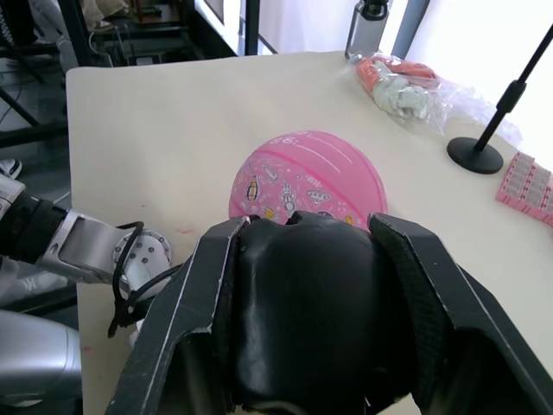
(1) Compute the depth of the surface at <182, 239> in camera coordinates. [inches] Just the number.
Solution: 17.5
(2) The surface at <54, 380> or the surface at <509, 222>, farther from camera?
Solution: surface at <509, 222>
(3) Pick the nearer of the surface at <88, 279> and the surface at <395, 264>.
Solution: surface at <395, 264>
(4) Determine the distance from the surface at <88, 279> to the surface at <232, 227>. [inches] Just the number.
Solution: 12.3
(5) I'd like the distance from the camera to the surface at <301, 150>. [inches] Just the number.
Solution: 13.2
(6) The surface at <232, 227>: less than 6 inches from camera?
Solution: yes
